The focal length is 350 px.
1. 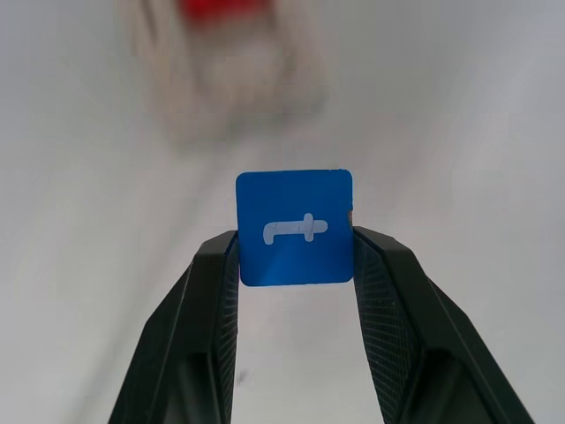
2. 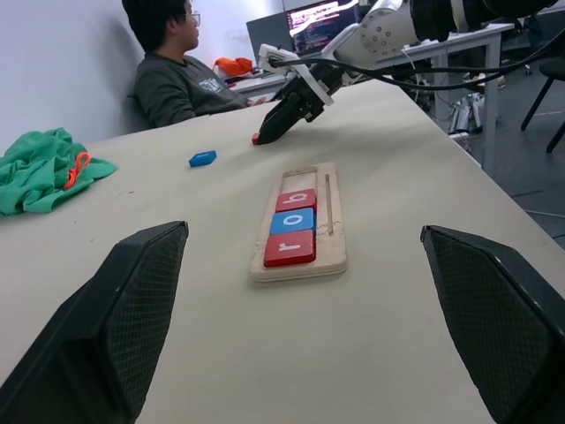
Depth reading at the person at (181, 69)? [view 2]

1090 mm

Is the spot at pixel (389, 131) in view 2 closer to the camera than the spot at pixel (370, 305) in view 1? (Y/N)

N

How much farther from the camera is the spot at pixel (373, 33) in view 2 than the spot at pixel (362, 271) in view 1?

293 mm

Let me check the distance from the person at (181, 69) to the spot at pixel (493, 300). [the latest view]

1181 mm

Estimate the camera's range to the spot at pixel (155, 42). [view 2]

1110 mm

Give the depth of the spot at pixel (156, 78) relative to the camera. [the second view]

997 mm

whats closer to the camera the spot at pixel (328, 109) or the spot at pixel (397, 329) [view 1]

the spot at pixel (397, 329)

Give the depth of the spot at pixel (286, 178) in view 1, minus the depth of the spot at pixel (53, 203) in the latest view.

-341 mm

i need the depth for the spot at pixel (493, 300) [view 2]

69 mm

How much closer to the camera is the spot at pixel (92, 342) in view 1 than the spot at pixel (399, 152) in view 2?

198 mm

